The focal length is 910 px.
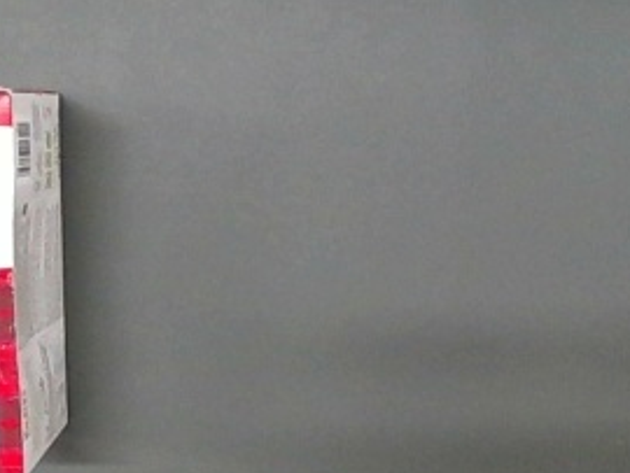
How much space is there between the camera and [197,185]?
21.00 inches

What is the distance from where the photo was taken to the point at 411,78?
52.9 centimetres

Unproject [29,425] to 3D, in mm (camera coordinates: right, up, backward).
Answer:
(-151, -100, -465)

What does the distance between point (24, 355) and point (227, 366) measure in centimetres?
13.5

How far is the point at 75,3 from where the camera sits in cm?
51.5

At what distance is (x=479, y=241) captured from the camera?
21.46 inches

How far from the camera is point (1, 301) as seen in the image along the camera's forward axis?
0.439 metres

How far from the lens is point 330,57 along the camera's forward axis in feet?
1.726

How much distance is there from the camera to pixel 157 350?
54.7cm

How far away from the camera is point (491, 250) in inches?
21.50

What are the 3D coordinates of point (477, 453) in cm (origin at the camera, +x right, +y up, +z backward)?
(10.1, -13.7, -56.6)

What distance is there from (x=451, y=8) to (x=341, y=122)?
3.49 inches

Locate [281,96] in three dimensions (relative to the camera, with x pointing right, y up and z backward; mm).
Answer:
(-20, 80, -529)

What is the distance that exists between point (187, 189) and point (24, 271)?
0.116 meters

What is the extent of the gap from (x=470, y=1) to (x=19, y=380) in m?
0.323

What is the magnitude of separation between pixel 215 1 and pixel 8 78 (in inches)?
5.24

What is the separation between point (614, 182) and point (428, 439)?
192 mm

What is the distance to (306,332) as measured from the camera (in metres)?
0.550
